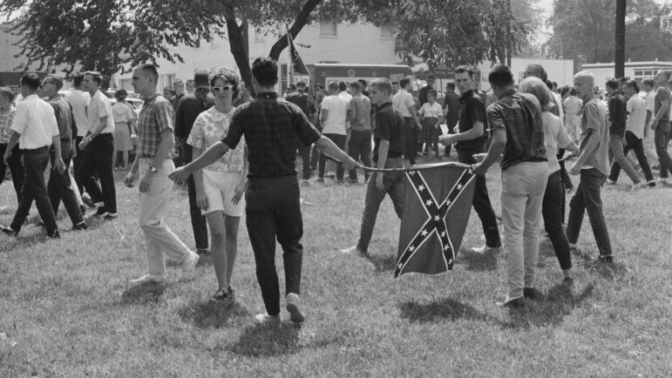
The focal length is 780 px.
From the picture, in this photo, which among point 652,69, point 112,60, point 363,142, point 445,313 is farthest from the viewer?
point 652,69

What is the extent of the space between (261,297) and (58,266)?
272 centimetres

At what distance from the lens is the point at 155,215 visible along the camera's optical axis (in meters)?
7.05

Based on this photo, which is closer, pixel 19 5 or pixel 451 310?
pixel 451 310

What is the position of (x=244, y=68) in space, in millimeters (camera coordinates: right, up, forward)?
(-2806, 3701, 23875)

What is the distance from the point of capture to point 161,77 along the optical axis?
55.8 meters

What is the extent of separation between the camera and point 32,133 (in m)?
9.32

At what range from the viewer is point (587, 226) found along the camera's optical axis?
9648 mm

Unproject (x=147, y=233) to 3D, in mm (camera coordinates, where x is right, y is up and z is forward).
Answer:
(-1724, -411, 7133)

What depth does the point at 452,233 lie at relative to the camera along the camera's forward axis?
21.8ft

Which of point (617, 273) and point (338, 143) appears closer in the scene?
point (617, 273)

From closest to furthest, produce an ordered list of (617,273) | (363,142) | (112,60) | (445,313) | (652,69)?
(445,313), (617,273), (363,142), (112,60), (652,69)

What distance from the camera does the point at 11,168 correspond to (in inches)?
435

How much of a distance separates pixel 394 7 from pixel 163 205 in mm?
18505

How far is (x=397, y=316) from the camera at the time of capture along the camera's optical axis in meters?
6.11

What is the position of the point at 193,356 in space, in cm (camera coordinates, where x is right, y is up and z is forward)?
(-96, -113, 525)

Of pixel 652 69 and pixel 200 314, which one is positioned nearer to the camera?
pixel 200 314

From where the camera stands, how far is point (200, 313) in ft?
20.5

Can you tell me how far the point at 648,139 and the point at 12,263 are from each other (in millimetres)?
11658

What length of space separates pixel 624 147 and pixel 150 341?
10.8 metres

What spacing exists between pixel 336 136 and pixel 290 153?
32.2ft

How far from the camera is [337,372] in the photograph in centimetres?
491

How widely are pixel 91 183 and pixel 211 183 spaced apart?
560cm
